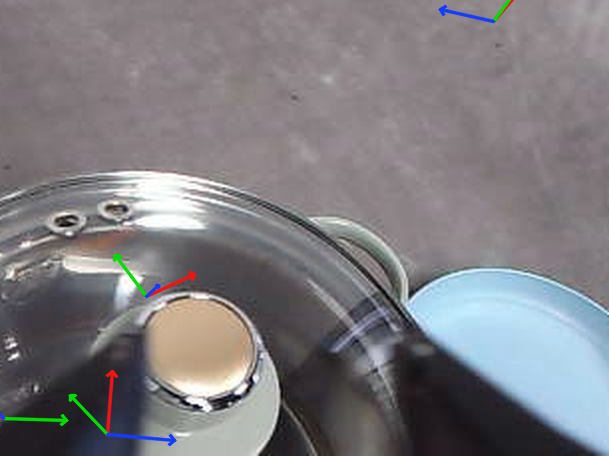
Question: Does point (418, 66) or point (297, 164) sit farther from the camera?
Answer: point (418, 66)

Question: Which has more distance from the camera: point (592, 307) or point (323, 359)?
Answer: point (592, 307)

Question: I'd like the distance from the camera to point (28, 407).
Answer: ~10.4 cm

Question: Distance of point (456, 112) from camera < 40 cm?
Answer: nope

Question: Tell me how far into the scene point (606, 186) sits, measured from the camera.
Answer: ~72.3 cm

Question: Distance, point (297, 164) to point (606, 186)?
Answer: ~25.4 cm

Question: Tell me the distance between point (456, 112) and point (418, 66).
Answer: ~5.5 cm

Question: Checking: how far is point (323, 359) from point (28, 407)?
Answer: ~32.0 cm

